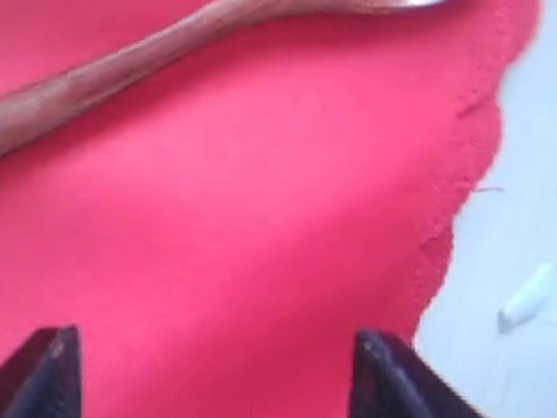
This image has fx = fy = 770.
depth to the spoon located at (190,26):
19 cm.
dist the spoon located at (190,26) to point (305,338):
9 cm.
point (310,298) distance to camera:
22 cm.
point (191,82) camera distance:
20 cm.
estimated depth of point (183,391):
22 cm.
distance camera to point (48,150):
19 cm.
